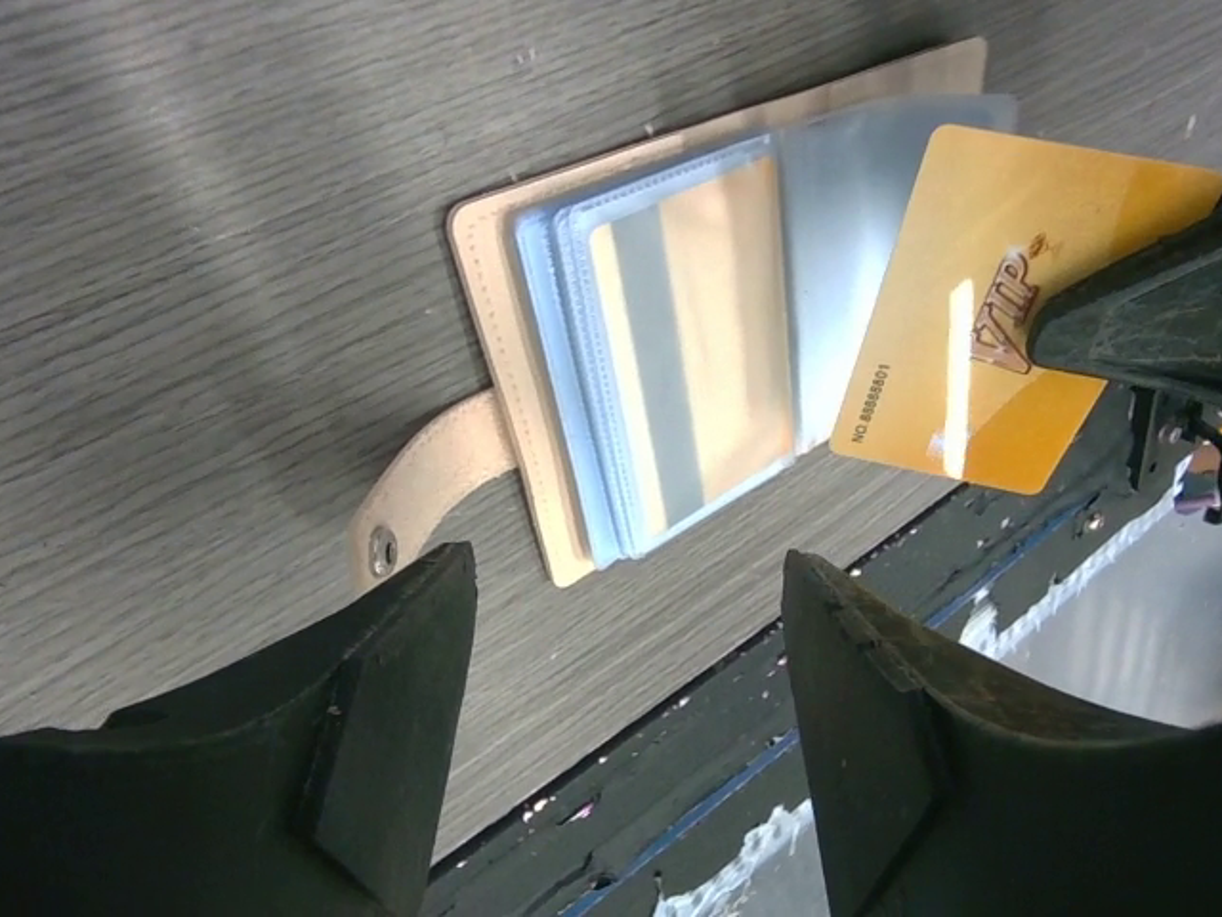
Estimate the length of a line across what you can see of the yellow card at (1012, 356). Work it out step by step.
True size ~ 7.6 cm
Edges: (971, 479), (1082, 148)
Size in pixels = sqrt((1082 - 971)**2 + (479 - 148)**2) = 349 px
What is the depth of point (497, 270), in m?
0.174
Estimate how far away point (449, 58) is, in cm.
15.5
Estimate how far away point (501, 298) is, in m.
0.177
